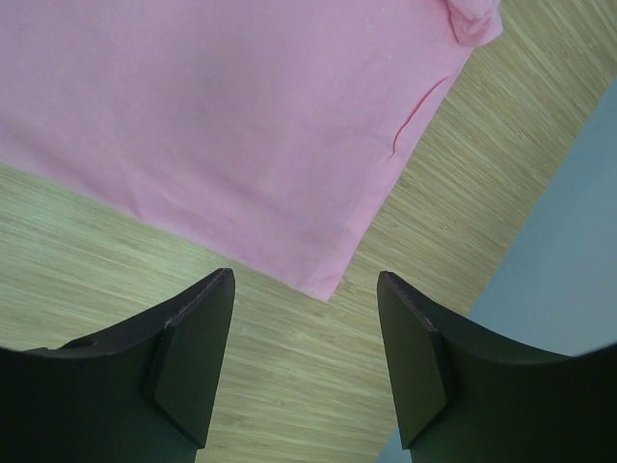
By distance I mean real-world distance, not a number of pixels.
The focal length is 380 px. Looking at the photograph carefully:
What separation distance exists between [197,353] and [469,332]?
7.0 cm

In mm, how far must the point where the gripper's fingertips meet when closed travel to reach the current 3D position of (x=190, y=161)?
127

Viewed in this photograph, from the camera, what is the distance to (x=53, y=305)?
0.758 feet

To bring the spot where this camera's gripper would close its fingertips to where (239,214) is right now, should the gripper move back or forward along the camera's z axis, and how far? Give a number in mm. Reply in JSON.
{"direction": "forward", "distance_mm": 107}

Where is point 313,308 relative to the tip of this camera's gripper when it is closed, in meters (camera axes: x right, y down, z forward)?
(0.006, 0.044, 0.153)

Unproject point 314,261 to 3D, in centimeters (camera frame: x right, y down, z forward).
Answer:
(0.4, 2.3, 28.1)

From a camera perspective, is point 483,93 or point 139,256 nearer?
point 139,256

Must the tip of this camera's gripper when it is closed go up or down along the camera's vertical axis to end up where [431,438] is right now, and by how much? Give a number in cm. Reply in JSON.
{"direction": "down", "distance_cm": 2.9}

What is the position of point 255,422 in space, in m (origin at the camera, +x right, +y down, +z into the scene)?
(-0.046, 0.162, 0.317)

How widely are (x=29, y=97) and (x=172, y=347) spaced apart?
187mm

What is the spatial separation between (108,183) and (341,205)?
15.5 cm

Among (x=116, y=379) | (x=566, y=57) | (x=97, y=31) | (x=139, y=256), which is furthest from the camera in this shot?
(x=566, y=57)

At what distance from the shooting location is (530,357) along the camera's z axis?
64 millimetres

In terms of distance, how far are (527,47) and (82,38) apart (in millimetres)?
316

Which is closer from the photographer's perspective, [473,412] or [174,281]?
[473,412]

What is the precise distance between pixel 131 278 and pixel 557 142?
375 millimetres

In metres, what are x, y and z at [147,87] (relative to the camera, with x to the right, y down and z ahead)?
(-0.093, -0.082, 0.214)

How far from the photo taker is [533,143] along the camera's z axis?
33.3 centimetres

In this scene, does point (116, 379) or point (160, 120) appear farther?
point (160, 120)

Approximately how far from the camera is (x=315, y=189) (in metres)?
0.271

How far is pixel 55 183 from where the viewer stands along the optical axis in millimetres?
212

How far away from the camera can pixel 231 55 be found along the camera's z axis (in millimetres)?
224

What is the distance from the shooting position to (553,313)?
34.9cm

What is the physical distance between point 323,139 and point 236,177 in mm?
65

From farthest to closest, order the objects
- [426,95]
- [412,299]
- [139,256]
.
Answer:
[426,95], [139,256], [412,299]

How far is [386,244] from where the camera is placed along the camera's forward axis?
1.012 feet

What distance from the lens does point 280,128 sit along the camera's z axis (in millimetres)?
248
